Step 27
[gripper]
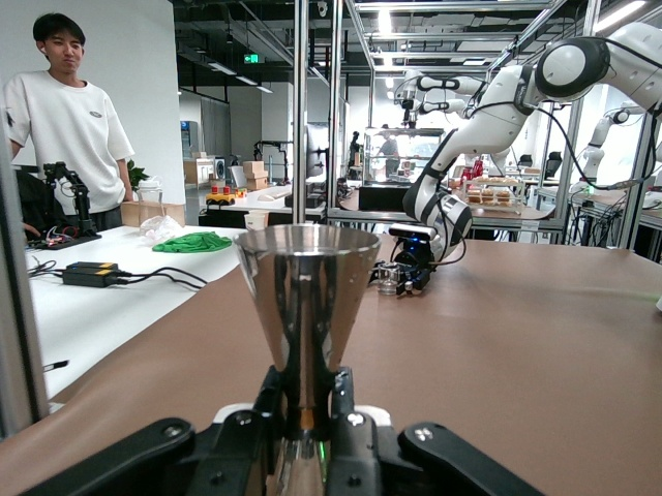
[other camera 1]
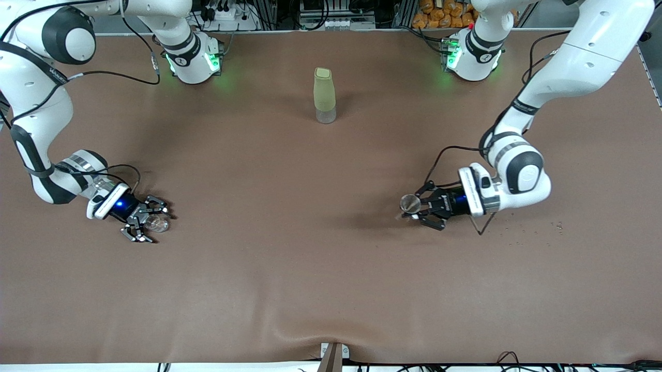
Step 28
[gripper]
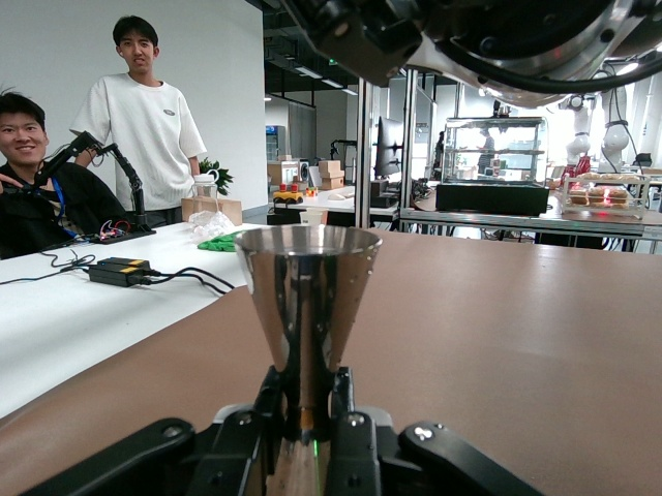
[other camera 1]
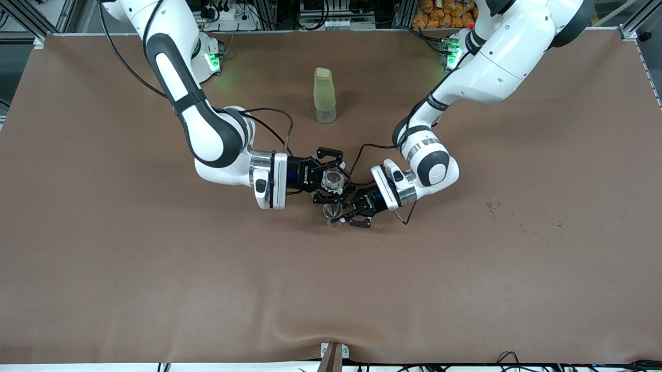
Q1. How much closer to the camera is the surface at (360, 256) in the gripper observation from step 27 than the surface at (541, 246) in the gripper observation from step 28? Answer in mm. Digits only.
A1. 1072

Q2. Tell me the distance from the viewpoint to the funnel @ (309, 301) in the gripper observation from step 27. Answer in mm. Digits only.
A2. 109

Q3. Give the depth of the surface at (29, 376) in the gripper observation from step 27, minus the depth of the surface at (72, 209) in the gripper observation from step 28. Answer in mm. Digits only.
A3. -920

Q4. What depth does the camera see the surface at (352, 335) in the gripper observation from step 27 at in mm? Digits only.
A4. 683

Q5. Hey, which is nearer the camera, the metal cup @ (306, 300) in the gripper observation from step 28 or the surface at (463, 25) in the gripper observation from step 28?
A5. metal cup @ (306, 300) in the gripper observation from step 28

